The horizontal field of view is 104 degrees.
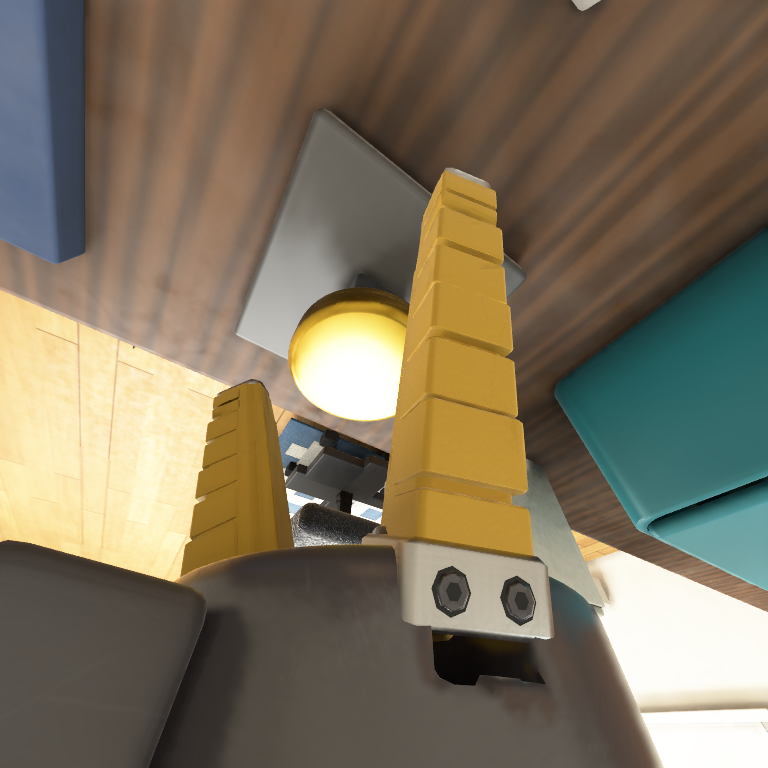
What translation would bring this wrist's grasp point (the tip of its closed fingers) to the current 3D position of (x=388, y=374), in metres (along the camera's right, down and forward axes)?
(0.002, 0.003, -0.001)

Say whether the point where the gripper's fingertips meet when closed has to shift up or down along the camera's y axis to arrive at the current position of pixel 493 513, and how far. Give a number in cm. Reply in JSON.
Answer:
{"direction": "down", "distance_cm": 2.5}

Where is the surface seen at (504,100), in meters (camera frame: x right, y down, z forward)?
(0.058, -0.137, 0.145)

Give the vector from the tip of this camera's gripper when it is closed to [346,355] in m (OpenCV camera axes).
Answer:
(-0.017, -0.005, -0.007)

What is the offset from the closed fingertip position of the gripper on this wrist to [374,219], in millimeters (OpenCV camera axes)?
(-5, -80, 18)

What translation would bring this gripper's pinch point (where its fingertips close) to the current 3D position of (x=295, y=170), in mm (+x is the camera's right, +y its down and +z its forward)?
(-44, -97, 6)

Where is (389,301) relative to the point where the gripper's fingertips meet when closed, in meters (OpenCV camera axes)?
(0.002, -0.027, -0.016)

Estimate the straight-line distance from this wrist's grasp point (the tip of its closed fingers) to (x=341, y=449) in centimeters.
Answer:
139.1

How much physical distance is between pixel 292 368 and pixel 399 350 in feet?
0.166

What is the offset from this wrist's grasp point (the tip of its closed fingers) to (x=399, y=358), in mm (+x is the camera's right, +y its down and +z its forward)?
(7, -4, -7)

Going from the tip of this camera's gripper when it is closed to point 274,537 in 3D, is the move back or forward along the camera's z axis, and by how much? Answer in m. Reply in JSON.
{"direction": "back", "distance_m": 0.061}

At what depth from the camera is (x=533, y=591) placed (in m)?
0.037

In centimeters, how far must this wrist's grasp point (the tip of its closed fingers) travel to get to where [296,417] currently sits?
129.4

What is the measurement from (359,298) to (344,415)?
6.4 cm

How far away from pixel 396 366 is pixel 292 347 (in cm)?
4.7

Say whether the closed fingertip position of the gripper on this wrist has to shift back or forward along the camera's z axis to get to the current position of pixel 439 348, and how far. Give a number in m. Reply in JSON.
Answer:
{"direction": "back", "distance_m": 0.090}

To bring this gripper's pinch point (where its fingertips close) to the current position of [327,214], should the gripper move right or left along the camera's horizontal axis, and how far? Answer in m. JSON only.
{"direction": "left", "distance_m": 0.030}

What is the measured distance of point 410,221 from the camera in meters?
0.160

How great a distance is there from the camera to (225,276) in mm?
203

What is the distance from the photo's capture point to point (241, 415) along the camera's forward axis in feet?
0.403
